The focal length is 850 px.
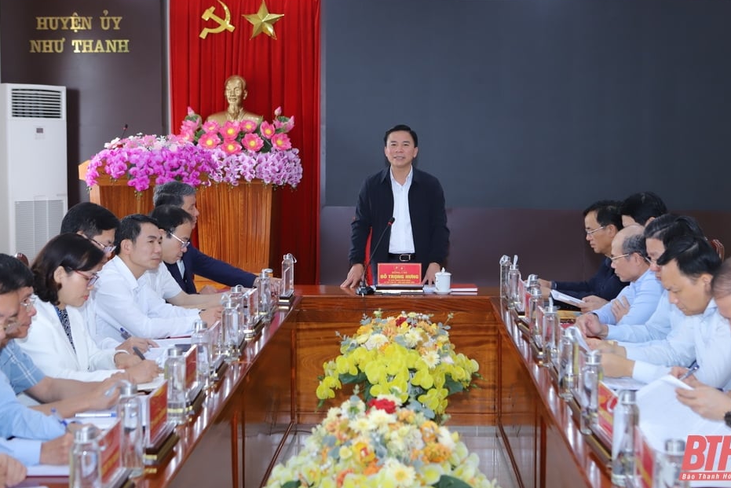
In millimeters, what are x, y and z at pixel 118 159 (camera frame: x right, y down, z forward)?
(-1346, -462, 4666)

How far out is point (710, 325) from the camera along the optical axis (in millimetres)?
2153

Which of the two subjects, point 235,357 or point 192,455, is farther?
point 235,357

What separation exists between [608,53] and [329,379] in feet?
14.4

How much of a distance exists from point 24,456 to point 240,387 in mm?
815

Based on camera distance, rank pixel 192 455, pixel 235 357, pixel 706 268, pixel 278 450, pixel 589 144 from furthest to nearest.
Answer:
pixel 589 144
pixel 278 450
pixel 235 357
pixel 706 268
pixel 192 455

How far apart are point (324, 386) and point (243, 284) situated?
131cm

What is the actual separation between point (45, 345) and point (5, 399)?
50cm

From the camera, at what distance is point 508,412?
126 inches

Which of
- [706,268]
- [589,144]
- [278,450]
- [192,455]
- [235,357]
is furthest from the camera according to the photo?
[589,144]

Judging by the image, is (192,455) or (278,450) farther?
(278,450)

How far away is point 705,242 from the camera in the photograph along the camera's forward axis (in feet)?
7.30

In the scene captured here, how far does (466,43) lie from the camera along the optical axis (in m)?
6.39

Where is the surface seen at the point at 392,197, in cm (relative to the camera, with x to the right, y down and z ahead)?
(14, -24, 440)

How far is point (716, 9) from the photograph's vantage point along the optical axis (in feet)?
20.5

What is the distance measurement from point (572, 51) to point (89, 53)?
3.73 meters

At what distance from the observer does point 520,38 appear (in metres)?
6.35

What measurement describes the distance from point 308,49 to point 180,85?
1.05 meters

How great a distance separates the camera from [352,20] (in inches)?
252

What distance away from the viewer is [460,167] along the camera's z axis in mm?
6434

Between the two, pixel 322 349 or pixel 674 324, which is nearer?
pixel 674 324

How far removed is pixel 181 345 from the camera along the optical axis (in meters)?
2.63

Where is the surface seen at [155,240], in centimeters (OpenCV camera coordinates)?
(-75, -1, 307)
